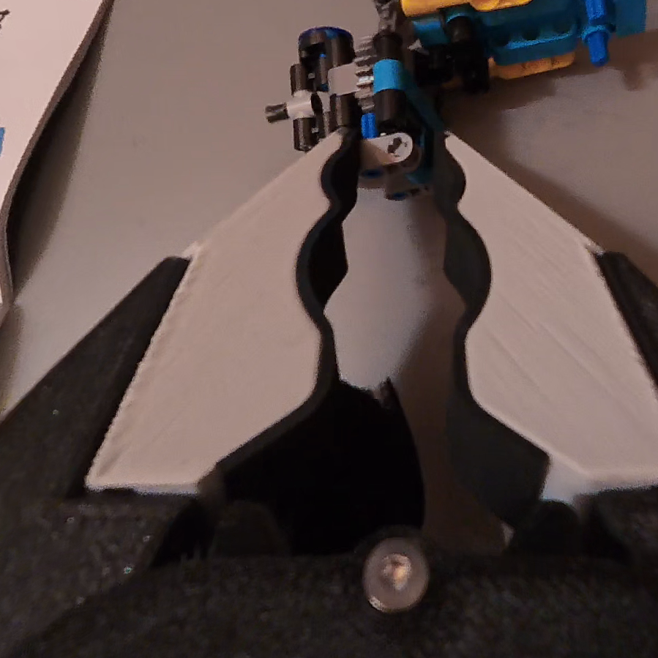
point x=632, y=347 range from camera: 7.6cm
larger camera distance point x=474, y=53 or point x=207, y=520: Point x=474, y=53
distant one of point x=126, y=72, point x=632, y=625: Point x=126, y=72
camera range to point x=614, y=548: 6.5cm
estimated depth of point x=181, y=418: 7.6cm
